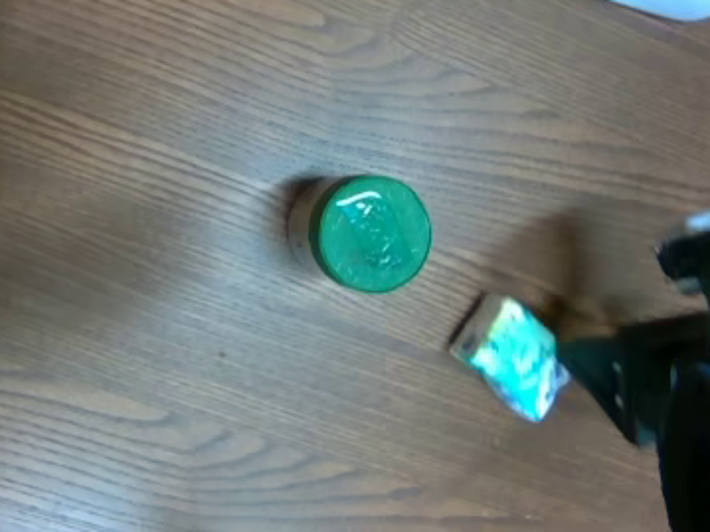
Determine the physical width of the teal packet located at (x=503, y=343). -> approximately 3.0 in
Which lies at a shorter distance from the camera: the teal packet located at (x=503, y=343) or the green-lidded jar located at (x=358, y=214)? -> the green-lidded jar
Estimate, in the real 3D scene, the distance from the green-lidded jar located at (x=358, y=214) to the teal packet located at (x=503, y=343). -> approximately 6.0 in
